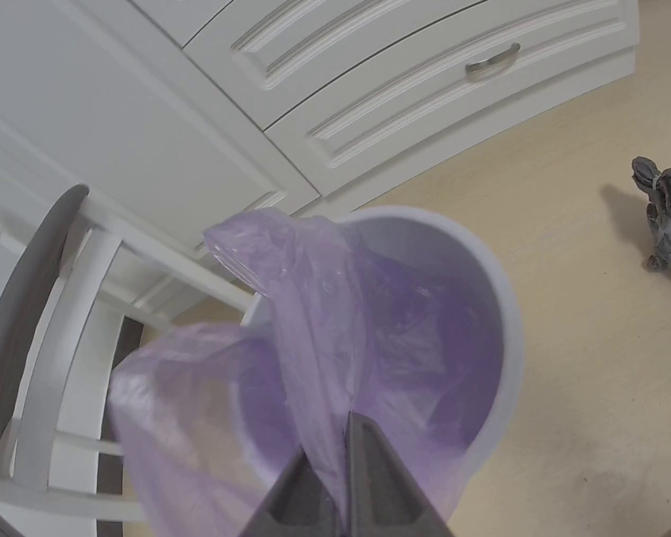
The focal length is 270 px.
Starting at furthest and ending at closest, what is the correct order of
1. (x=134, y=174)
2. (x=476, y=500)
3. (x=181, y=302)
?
(x=181, y=302) → (x=134, y=174) → (x=476, y=500)

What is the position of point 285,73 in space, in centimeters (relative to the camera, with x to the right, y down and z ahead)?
(-7.5, -29.2, 35.8)

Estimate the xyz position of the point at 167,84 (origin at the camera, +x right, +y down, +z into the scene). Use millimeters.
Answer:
(-256, -281, 332)

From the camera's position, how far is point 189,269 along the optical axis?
38.0 cm

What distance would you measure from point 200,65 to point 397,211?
372 mm

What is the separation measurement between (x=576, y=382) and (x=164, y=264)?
0.558 meters

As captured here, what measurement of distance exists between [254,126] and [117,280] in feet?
1.989

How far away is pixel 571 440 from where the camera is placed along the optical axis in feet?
0.715

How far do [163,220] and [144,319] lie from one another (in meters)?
0.276

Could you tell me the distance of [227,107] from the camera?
1.259ft

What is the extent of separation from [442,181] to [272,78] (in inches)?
14.06

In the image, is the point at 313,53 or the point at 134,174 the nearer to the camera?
the point at 313,53

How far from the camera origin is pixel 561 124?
0.406 meters

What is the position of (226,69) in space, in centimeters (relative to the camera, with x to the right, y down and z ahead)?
(-16.1, -29.2, 33.7)

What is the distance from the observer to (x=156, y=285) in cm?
70.4

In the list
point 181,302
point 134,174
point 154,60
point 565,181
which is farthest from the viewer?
point 181,302

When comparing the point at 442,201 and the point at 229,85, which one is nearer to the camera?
the point at 229,85

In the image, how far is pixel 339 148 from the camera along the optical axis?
47.5cm

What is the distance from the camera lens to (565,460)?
211 mm

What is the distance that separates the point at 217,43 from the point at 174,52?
6.5 centimetres

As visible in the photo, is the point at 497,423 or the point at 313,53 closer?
the point at 497,423

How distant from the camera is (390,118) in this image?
43.8 centimetres

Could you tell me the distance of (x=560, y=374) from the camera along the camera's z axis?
263 mm
